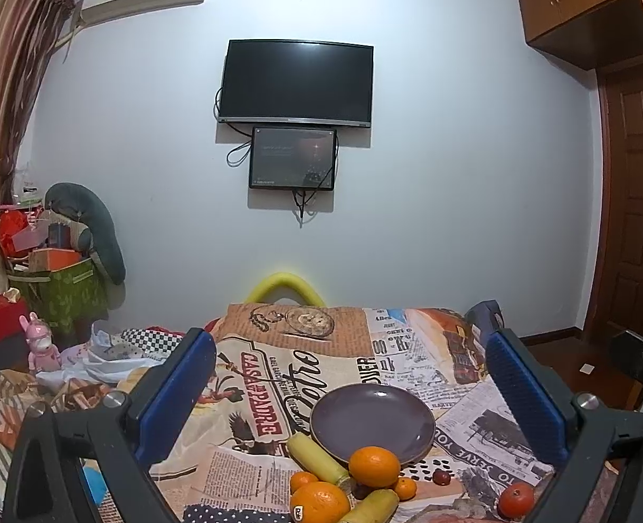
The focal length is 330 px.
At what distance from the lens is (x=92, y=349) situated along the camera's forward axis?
2.026 ft

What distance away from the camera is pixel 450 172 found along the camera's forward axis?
5.063 feet

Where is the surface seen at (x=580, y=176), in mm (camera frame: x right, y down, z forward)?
(1732, -543, 1613)

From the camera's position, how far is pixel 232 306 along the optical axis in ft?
3.155

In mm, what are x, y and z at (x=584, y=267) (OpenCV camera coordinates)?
(1846, 82, 1751)

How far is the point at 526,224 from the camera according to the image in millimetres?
1639

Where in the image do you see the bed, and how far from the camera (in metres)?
[403,335], 0.775 metres

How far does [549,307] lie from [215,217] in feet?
6.981

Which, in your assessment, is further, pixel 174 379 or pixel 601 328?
pixel 601 328

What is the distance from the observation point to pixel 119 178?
1.408 metres

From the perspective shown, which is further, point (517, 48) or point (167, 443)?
point (517, 48)

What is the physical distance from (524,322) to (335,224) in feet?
4.565

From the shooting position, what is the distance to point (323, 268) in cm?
159.3

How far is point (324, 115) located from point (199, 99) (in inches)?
25.02

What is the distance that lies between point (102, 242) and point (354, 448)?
150.2cm

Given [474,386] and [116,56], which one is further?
[116,56]

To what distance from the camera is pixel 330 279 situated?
1.607 m

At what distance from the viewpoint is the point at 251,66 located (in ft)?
4.265
